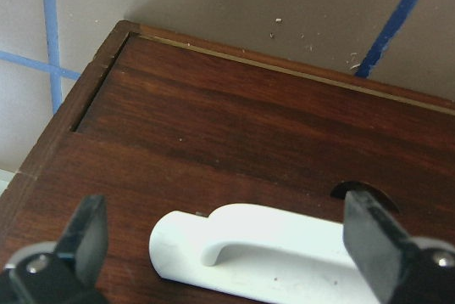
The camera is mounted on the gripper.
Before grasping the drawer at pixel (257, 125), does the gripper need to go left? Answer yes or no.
no
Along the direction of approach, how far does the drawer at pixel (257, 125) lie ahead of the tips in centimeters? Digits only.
8.5
